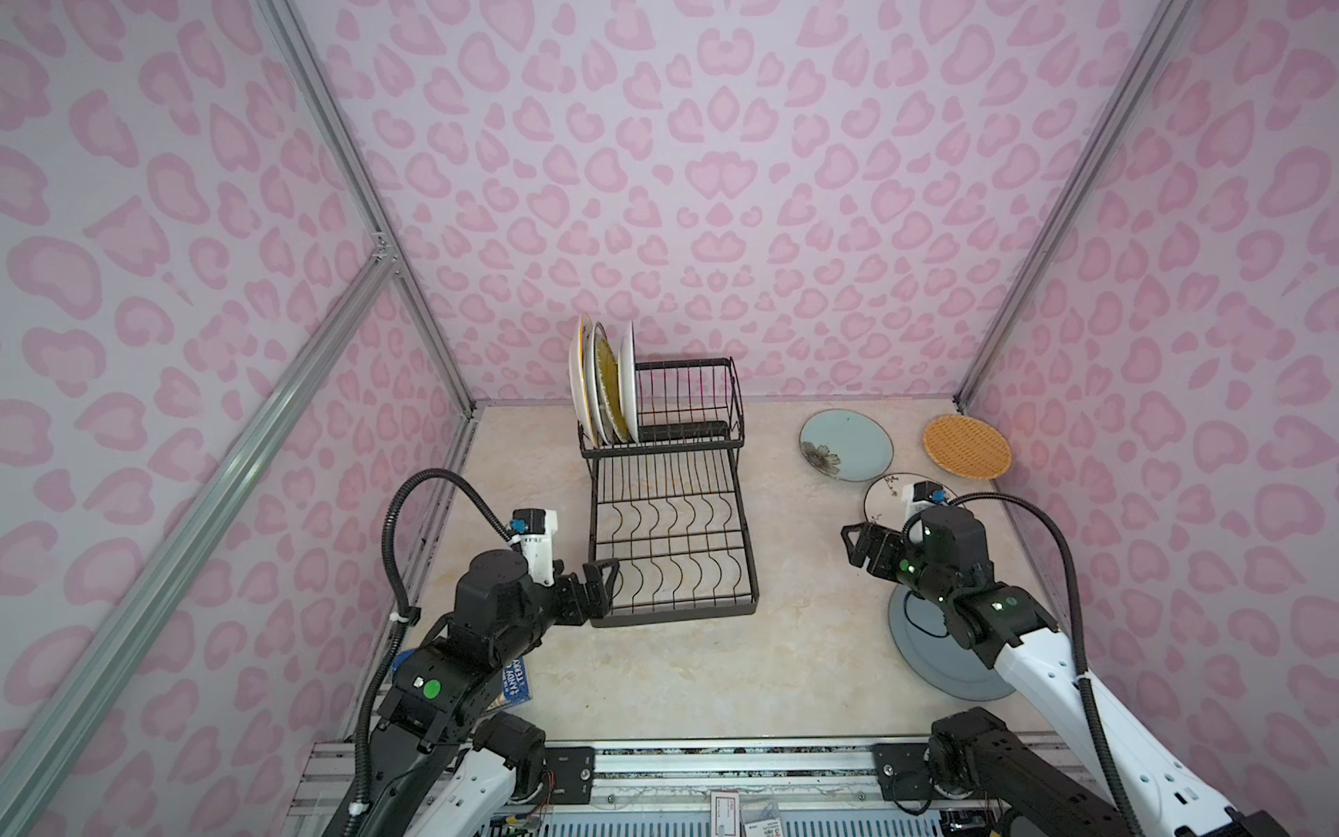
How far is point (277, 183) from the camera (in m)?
0.720
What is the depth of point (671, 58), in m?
0.765
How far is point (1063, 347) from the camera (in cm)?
95.5
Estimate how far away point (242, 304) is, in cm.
66.7
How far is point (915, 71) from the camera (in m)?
0.779
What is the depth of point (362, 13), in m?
0.712
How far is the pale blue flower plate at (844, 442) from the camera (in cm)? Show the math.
Actual size ≈ 20.1 cm
Edge pixels: (798, 430), (890, 453)
Size in the image = √((890 − 798)² + (453 − 430)²) = 95 px
Focal length ≈ 520 px
Distance from the camera = focal length × actual size / size in the image = 520 × 20.1 / 95 = 110.0 cm
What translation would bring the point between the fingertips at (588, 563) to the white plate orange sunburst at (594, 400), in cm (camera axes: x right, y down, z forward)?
0.0, -22.7, 4.2
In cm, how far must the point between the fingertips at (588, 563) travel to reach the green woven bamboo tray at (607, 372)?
27.8
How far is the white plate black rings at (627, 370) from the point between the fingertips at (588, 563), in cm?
28.6
